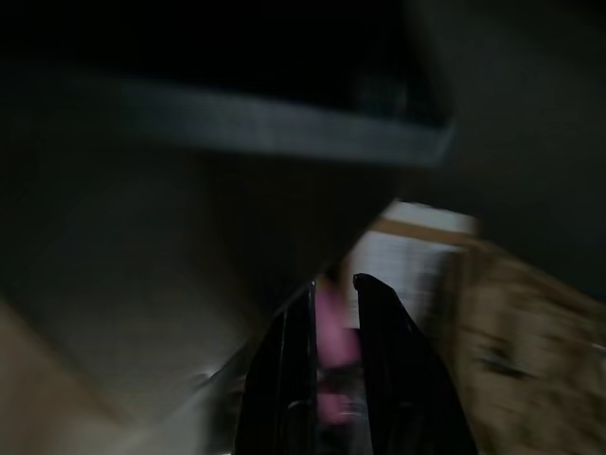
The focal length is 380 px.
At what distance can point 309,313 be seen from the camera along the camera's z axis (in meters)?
0.088
